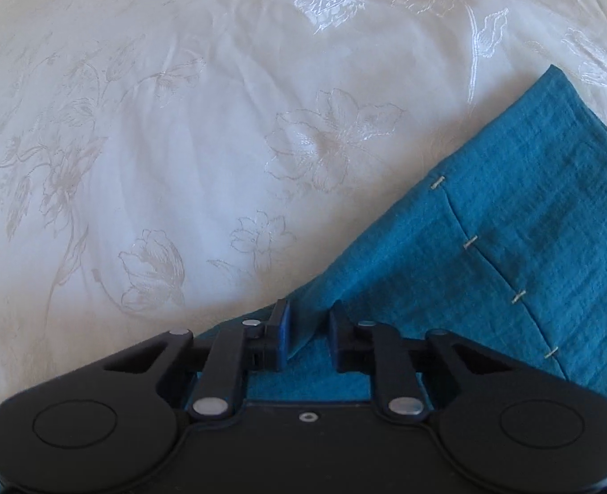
the depth at the teal pants at column 551, row 243?
a. 0.117 m
b. 0.061 m
=> a.
Is it the case that the point at column 55, row 228 lies farther from the camera than the point at column 280, row 156?
a. Yes
b. No
=> a.
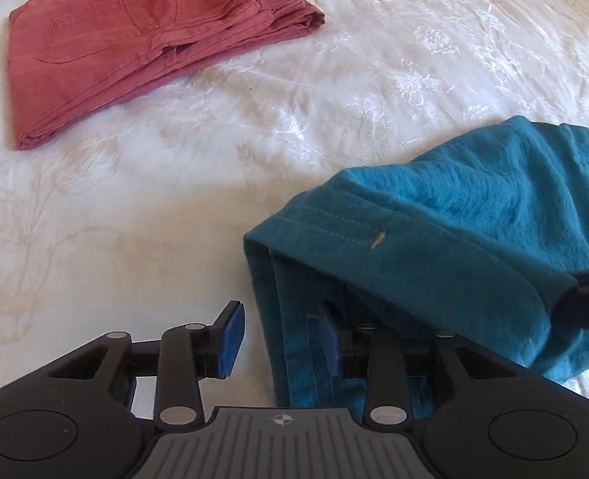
the depth at the bed at column 93, row 196?
a. 0.352 m
b. 0.199 m
=> b.
Is it the case that the point at column 251, row 102 lies farther from the camera than the point at column 86, row 246?
a. No
b. Yes
=> b.
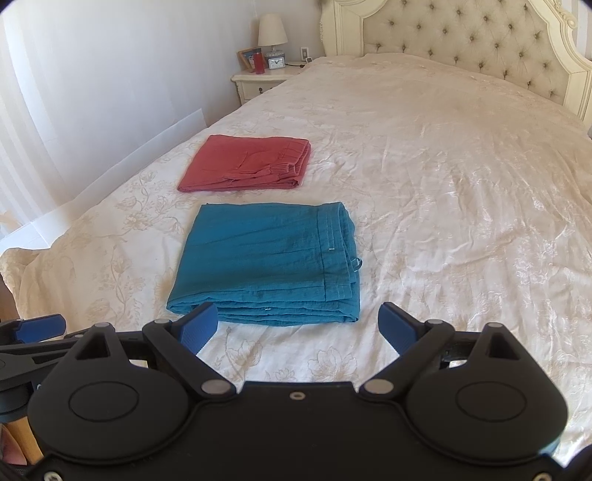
the depth at the cream bedspread at column 463, row 185?
a. 1.016 m
b. 0.582 m
=> b.
Is it the case that the point at column 122, row 117 lies farther from the camera than the point at column 237, row 30?
a. No
b. Yes
=> a.
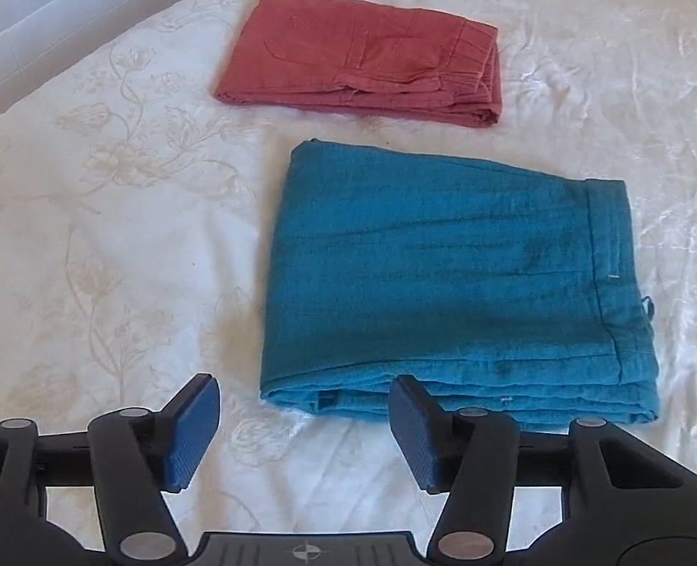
the depth at the bed at column 633, row 22?
a. 0.725 m
b. 0.457 m
=> a.
Is it the case that the point at column 300, row 403 lies farther from the camera than the point at column 329, row 211?
a. No
b. Yes
=> a.
